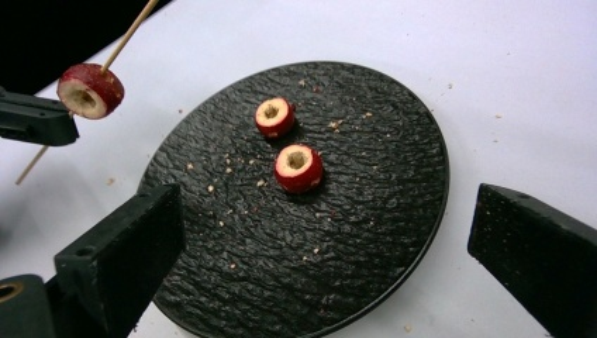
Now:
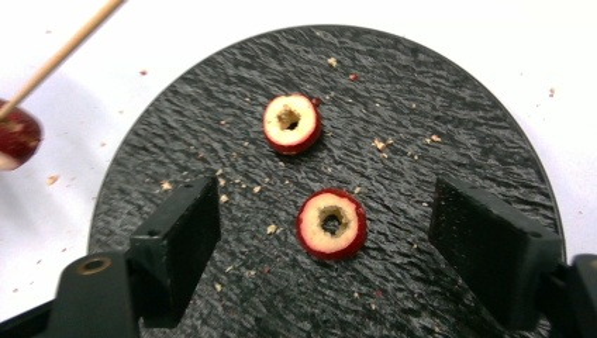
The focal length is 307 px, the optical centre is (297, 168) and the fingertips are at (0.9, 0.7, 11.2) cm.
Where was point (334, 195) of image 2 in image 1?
[297, 145]
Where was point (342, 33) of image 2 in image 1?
[307, 65]
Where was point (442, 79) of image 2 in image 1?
[371, 81]
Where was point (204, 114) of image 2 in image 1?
[217, 123]
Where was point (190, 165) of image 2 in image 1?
[206, 153]
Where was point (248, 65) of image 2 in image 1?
[248, 91]
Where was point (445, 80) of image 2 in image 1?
[372, 81]
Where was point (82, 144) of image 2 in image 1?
[134, 154]
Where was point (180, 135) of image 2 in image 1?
[200, 137]
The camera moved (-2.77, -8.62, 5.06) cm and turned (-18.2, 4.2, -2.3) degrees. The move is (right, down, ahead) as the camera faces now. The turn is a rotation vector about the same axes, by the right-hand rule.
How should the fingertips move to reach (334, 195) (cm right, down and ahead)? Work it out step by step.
Match in image 1: (297, 145)
Lens distortion: small
Without the rotation = (297, 145) rotated by (18.2, -4.2, 2.3) degrees = (276, 40)
Shift in y = 40 - 195 = -155 px
Pixels from centre = 40 - 168 = -128 px
Depth = (focal length * move down - pixels from centre * move ahead) / shift = (307 * (-8.62) - (-128) * 5.06) / (-155) = (-2646.34 - (-647.68)) / (-155) = -1998.66 / (-155) = 12.9 cm
Right of the camera = (x - centre x) * depth / focal length = (334 - 297) * 12.9 / 307 = 1.6 cm
Down from the camera = (y - centre y) * depth / focal length = (195 - 168) * 12.9 / 307 = 1.1 cm
Offset = (right, down, depth) - fingertips = (1.6, 1.1, 12.9) - (0.9, 0.7, 11.2) = (0.7, 0.4, 1.7) cm
Would the fingertips close on that exact spot? maybe
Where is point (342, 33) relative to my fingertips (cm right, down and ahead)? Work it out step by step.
Match in image 1: (307, 65)
Lens distortion: small
Without the rotation = (307, 65) rotated by (18.2, -4.2, 2.3) degrees = (291, -61)
Shift in y = -61 - 33 = -94 px
Pixels from centre = -61 - 168 = -229 px
Depth = (focal length * move down - pixels from centre * move ahead) / shift = (307 * (-8.62) - (-229) * 5.06) / (-94) = (-2646.34 - (-1158.74)) / (-94) = -1487.6 / (-94) = 15.8 cm
Right of the camera = (x - centre x) * depth / focal length = (342 - 297) * 15.8 / 307 = 2.3 cm
Down from the camera = (y - centre y) * depth / focal length = (33 - 168) * 15.8 / 307 = -6.9 cm
Offset = (right, down, depth) - fingertips = (2.3, -6.9, 15.8) - (0.9, 0.7, 11.2) = (1.4, -7.6, 4.6) cm
Would the fingertips close on that exact spot? no
